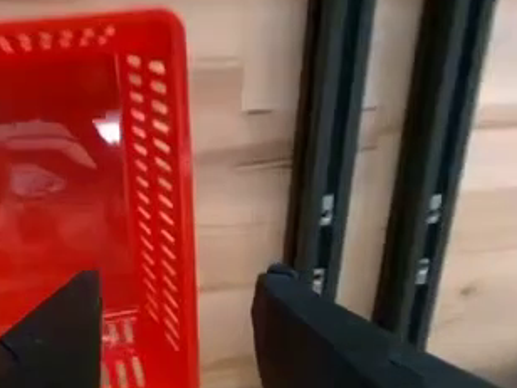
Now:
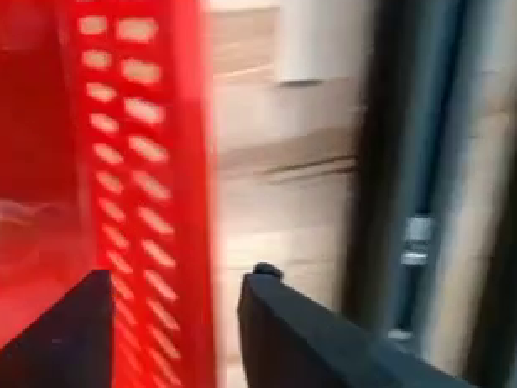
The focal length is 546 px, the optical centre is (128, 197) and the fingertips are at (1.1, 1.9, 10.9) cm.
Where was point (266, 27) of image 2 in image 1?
[234, 79]
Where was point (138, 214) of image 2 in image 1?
[157, 198]
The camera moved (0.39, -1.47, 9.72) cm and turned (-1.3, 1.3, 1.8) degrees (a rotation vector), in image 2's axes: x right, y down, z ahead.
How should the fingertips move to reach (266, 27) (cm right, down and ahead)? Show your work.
Match in image 1: (234, 79)
Lens distortion: small
Without the rotation = (234, 79) rotated by (1.3, -1.3, -1.8) degrees = (218, 63)
Shift in x = 218 - 266 = -48 px
Pixels from centre = 218 - 128 = 90 px
Depth = (focal length * move right - pixels from centre * move ahead) / shift = (546 * 0.39 - 90 * 9.72) / (-48) = (212.94 - 874.8) / (-48) = -661.86 / (-48) = 13.8 cm
Right of the camera = (x - centre x) * depth / focal length = (266 - 128) * 13.8 / 546 = 3.5 cm
Down from the camera = (y - centre y) * depth / focal length = (27 - 197) * 13.8 / 546 = -4.3 cm
Offset = (right, down, depth) - fingertips = (3.5, -4.3, 13.8) - (1.1, 1.9, 10.9) = (2.4, -6.2, 2.9) cm
Would the fingertips close on that exact spot? no
